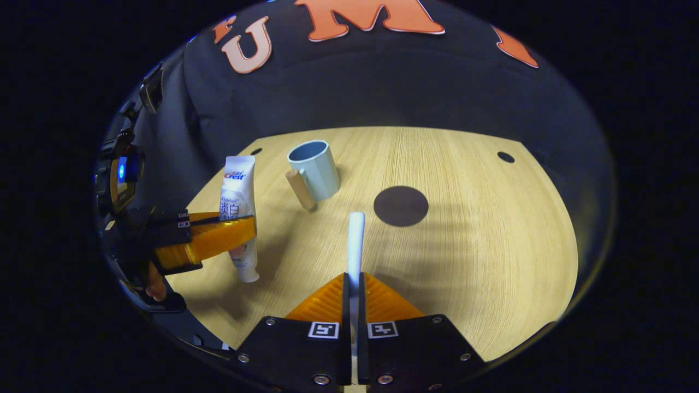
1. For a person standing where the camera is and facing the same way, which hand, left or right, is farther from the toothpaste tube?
Right.
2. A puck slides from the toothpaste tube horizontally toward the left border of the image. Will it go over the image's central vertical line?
No.
